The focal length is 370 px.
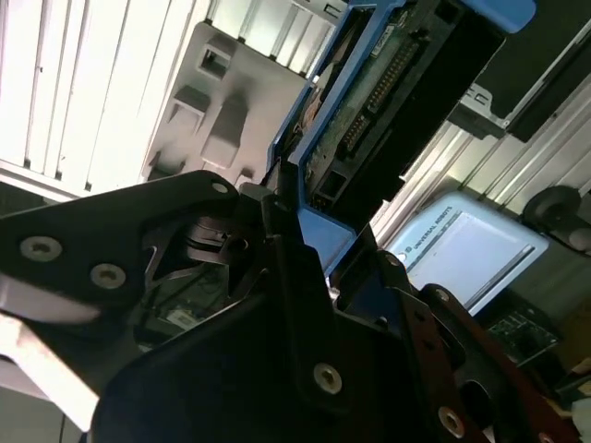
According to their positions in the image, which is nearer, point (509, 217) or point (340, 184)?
point (340, 184)

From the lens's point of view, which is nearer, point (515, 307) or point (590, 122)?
point (590, 122)

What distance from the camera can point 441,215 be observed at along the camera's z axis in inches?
20.09

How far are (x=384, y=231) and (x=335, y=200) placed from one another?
0.458 m

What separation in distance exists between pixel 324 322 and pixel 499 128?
11.92 inches

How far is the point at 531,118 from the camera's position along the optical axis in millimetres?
295

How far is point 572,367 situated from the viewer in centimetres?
181.3

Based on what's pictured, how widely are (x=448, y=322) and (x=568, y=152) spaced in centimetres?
53.2

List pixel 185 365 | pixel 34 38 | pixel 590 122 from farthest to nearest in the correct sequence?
pixel 590 122
pixel 34 38
pixel 185 365

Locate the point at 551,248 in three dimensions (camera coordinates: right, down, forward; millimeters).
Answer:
(1193, 138, 1676)

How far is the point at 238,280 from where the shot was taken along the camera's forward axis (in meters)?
0.113

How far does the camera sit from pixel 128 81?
43.6 centimetres

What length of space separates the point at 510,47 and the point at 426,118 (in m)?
0.221

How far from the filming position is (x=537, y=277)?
1.778m

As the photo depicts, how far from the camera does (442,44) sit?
0.352 feet

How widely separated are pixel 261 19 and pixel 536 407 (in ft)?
1.385

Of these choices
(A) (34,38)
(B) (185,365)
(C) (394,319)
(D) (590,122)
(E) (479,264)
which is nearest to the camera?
(B) (185,365)

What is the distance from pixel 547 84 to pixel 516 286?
183.5cm

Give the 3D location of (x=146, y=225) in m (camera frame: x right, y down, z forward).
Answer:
(-0.035, 0.002, 0.086)

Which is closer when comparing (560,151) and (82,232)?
(82,232)

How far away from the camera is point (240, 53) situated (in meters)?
0.416

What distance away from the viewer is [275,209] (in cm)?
11.5

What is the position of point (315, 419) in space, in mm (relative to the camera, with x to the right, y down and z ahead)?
(4, 36, 65)
